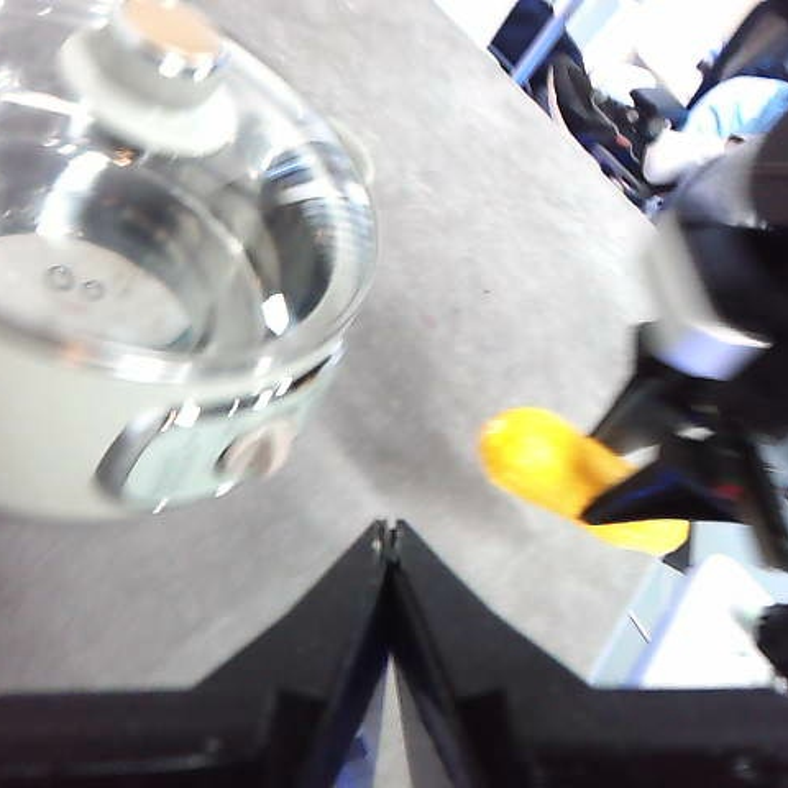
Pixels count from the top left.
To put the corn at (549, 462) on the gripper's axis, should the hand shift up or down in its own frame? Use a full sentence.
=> In the gripper's own frame, the vertical direction toward the corn at (549, 462) is down.
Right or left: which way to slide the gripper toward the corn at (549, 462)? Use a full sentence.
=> The side of the gripper that the corn at (549, 462) is on is the right.
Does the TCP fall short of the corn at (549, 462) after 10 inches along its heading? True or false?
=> false
